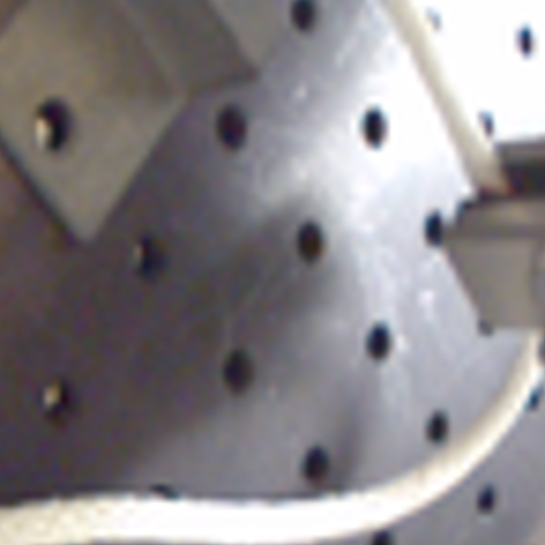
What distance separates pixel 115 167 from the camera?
130mm

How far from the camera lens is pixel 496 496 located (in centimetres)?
19.2

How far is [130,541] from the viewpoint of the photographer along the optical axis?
0.138 meters

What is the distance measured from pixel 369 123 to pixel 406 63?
0.013m

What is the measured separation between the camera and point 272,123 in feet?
0.492

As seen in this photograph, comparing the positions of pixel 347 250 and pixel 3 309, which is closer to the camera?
pixel 3 309

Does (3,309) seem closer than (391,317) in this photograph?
Yes

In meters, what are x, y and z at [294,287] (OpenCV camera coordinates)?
(0.004, 0.002, 0.154)

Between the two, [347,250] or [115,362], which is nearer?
[115,362]

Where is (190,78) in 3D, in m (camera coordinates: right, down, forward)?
(-0.014, -0.024, 0.127)

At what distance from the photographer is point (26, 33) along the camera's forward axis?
120 millimetres

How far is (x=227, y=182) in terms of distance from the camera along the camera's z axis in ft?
0.477

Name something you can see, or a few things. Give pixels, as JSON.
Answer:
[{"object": "cable", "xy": [406, 11]}]

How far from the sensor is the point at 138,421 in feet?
0.453

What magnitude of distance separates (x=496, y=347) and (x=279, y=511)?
0.228 ft

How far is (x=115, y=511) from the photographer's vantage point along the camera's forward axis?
0.131 m

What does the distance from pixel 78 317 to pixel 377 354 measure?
0.071m
